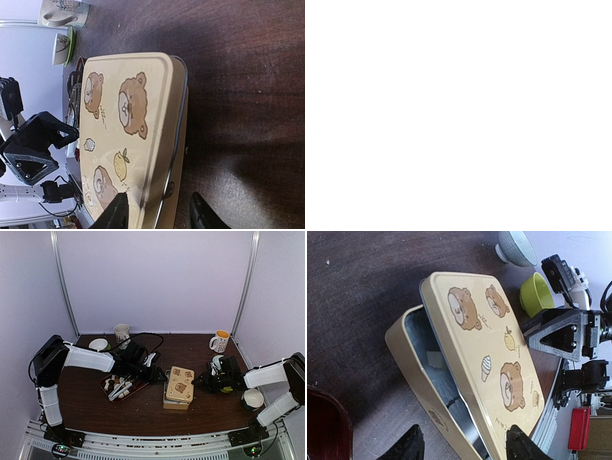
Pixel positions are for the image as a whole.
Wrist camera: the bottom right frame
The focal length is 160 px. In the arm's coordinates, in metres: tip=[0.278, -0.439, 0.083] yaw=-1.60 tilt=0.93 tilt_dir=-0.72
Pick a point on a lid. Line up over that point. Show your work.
Lid: pixel (488, 350)
Spot straight below the gripper: (418, 416)
Error right in the picture ≈ 0.032 m
Error up in the picture ≈ 0.061 m
Picture right, in the arm's axes = (cos(yaw), sin(yaw)) = (cos(-1.60), sin(-1.60)) = (-0.029, -1.000)
Picture up, in the arm's axes = (-sin(yaw), cos(yaw)) = (1.000, -0.029)
Move = error right · picture right + error up · picture up = 0.032 · (-0.029, -1.000) + 0.061 · (1.000, -0.029) = (0.060, -0.034) m
New position = tip + move = (0.278, -0.439) + (0.060, -0.034) = (0.338, -0.473) m
Length of the move = √(0.060² + (-0.034)²) = 0.069 m
Lined up before the move (within 0.02 m)? 0.069 ≥ 0.02, so no
